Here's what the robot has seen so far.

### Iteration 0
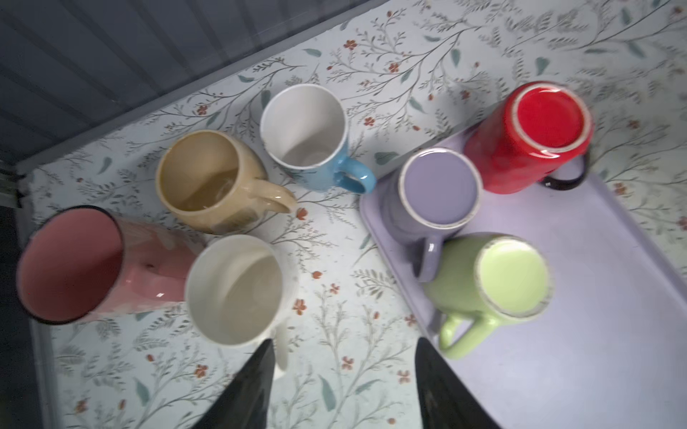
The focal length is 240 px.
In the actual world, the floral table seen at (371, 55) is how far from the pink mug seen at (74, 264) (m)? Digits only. 0.408
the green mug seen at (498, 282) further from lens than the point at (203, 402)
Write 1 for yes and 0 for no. 0
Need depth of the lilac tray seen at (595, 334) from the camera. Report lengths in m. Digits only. 0.259

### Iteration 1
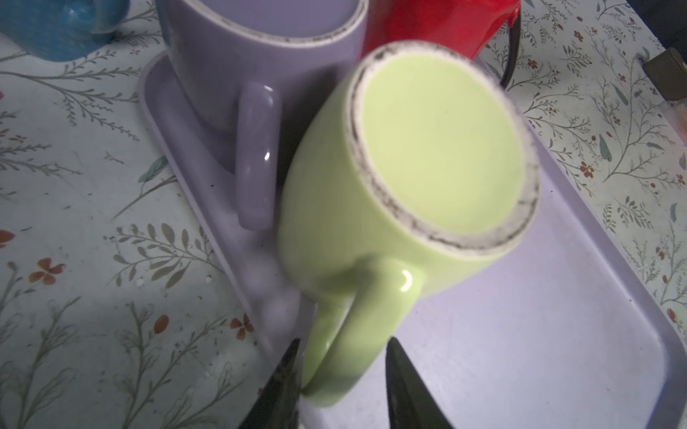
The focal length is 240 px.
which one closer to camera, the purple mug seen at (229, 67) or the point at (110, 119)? purple mug seen at (229, 67)
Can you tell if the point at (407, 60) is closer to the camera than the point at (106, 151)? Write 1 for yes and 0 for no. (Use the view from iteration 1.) 1
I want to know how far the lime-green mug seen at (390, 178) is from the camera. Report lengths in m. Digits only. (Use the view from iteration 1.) 0.054
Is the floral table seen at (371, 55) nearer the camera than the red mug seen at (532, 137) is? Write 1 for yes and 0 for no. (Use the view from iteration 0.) 0
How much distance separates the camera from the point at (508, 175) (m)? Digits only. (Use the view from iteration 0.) 0.258
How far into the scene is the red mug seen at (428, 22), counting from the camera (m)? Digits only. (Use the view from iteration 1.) 0.139
